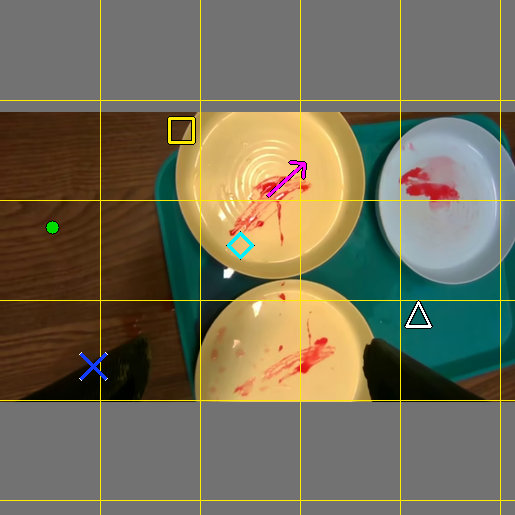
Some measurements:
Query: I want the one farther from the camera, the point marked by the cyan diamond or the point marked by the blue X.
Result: The point marked by the cyan diamond
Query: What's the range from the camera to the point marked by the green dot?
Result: 24.6 centimeters
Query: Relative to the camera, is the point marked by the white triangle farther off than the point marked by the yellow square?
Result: Yes
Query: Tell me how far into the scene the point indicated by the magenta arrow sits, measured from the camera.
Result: 26.9 centimeters
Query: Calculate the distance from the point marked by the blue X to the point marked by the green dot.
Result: 24.1 centimeters
